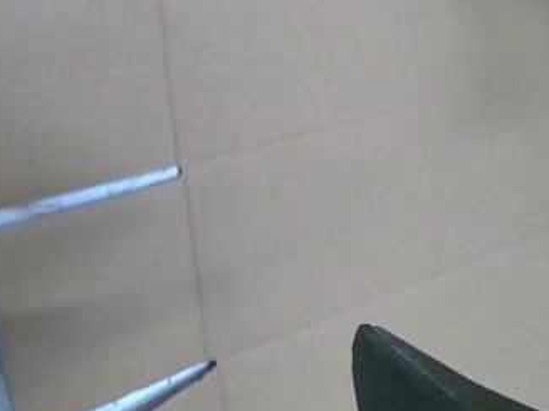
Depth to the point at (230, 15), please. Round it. 8 inches
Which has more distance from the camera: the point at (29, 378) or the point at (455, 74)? The point at (455, 74)
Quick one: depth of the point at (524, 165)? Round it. 11 inches
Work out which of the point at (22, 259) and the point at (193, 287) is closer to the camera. The point at (22, 259)
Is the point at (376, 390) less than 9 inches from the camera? Yes
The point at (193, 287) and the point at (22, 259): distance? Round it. 2 inches
